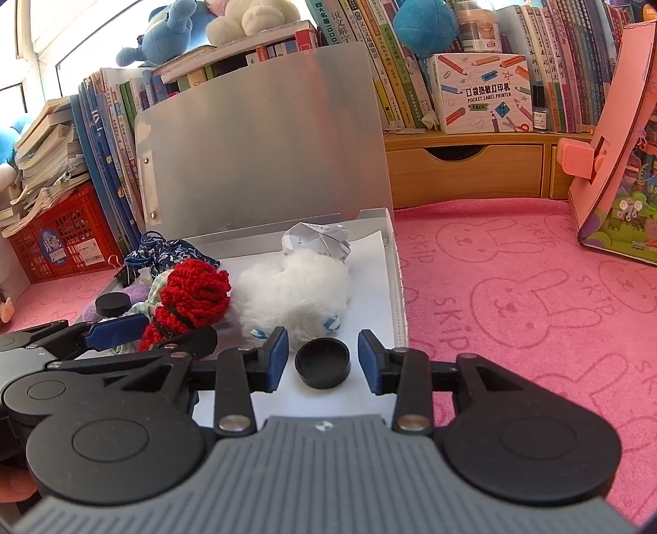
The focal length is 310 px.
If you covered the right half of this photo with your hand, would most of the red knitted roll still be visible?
yes
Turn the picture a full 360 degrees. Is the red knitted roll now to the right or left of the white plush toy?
left
